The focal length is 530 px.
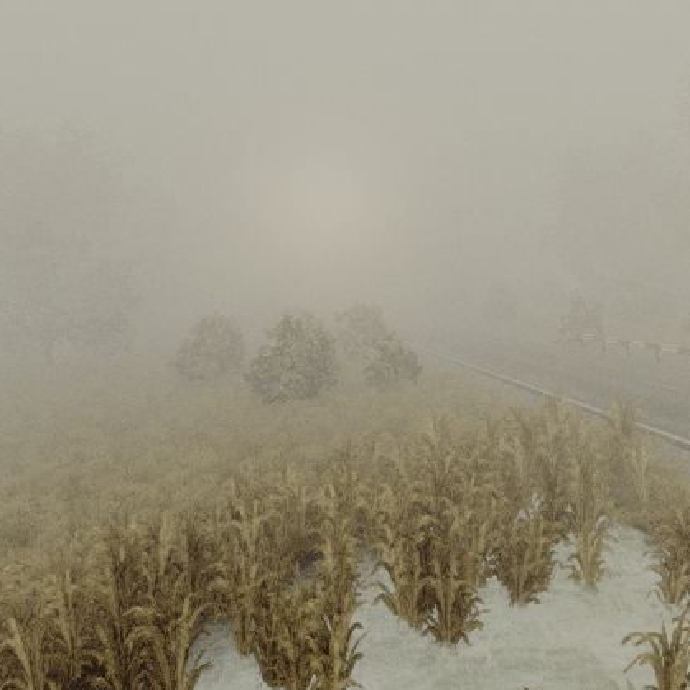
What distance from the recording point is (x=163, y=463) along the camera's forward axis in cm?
1590

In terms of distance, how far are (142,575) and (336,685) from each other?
3452 mm

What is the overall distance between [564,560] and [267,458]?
8.36m

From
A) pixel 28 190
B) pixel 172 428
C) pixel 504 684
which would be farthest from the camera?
pixel 28 190

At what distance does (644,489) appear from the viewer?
35.0 ft

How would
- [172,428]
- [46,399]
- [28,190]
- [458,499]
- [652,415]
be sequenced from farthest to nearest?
[28,190] > [46,399] > [172,428] > [652,415] > [458,499]

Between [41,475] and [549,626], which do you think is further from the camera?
[41,475]

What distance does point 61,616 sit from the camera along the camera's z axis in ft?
25.4

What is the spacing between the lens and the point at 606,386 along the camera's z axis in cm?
1950

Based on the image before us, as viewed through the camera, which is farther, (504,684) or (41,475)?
(41,475)

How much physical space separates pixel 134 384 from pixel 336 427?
16927 mm

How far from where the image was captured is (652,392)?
17888 millimetres

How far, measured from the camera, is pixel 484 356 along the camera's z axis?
94.7 feet

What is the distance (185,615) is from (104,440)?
13530 mm

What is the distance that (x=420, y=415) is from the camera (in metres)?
18.8

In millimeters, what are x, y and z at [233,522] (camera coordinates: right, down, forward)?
(-1831, 2940, 9276)

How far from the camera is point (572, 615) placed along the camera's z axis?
855 cm

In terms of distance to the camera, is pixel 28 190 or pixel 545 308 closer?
pixel 28 190

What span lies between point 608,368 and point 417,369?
8.45 m

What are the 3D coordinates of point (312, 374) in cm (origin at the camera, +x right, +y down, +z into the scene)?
(-126, 114, 2164)
